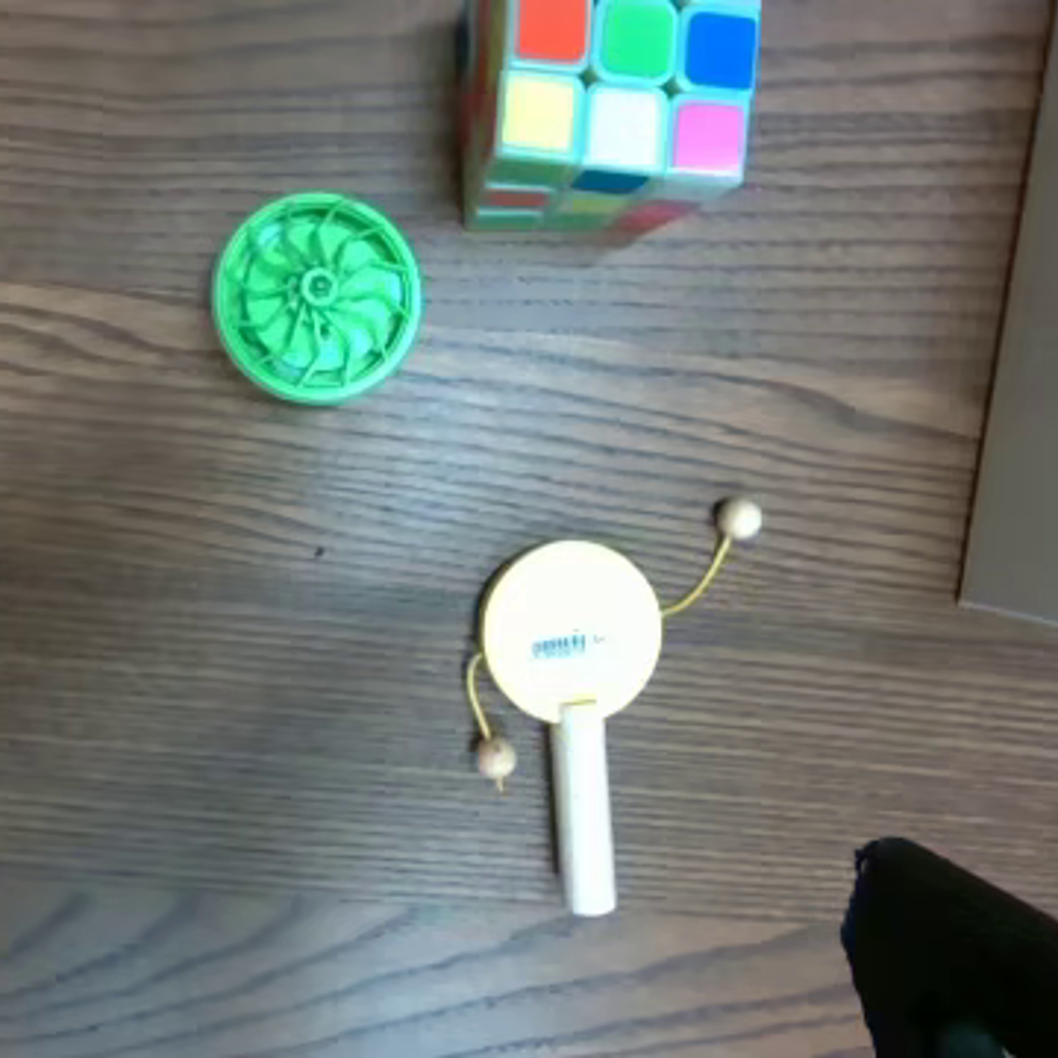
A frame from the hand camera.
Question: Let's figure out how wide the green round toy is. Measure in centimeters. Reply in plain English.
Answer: Close to 5.1 cm.

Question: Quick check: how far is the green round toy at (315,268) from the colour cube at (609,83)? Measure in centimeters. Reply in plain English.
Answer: roughly 7.8 cm

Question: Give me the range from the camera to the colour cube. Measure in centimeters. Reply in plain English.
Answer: Roughly 20.3 cm from the viewpoint.

